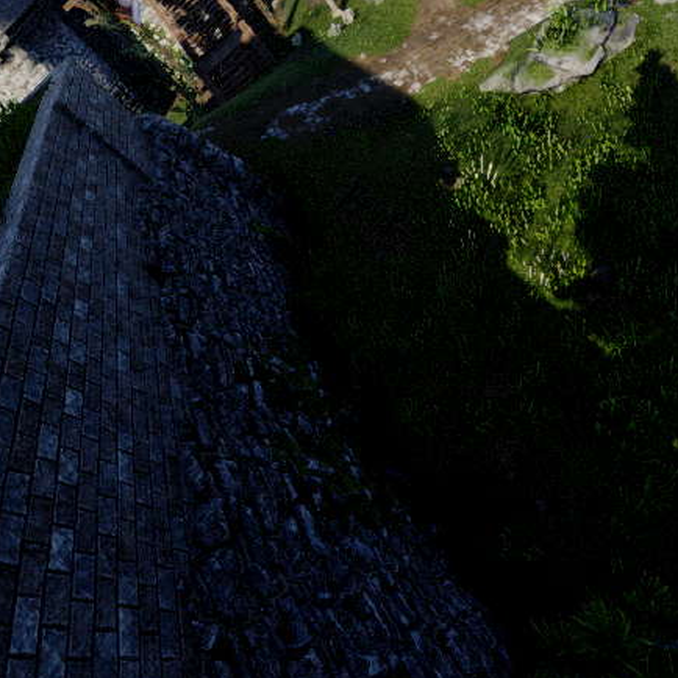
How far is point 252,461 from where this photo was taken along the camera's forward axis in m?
6.52

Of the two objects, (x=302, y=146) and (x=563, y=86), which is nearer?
(x=563, y=86)

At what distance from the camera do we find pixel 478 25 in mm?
17275

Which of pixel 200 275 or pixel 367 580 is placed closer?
pixel 367 580

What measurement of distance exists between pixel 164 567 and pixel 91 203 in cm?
586

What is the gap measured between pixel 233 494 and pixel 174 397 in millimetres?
1466

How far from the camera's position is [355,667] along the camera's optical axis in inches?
205

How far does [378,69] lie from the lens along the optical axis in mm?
19022

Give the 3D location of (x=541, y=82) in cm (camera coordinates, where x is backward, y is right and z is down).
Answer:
(-1339, 572, -727)

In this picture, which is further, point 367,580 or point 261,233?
point 261,233

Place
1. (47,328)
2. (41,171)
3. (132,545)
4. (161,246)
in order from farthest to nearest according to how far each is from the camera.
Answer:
(161,246) → (41,171) → (47,328) → (132,545)

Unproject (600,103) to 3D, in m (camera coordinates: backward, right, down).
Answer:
(-12.33, 6.87, -6.19)

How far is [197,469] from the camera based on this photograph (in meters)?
5.72

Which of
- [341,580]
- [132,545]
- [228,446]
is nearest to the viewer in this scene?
[132,545]

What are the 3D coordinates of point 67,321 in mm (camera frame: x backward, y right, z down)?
(-5771, -2932, -211)

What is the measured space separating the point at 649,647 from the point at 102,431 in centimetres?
670

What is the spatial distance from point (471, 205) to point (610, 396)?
5785 mm

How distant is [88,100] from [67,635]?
34.9ft

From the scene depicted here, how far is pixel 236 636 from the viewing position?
459cm

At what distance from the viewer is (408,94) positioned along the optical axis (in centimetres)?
1733

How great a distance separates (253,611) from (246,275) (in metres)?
6.95

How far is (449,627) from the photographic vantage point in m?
6.52

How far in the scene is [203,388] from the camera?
23.0 feet
